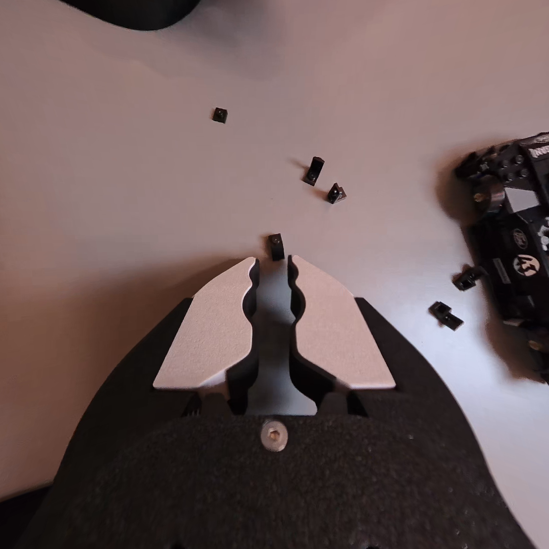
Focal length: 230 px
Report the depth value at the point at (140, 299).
Approximately 15.0 cm.
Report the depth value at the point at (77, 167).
Approximately 15.7 cm.
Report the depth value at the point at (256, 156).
Approximately 15.9 cm.
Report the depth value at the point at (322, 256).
Approximately 15.4 cm.
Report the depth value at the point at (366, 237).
Approximately 15.5 cm.
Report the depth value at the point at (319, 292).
Approximately 9.9 cm.
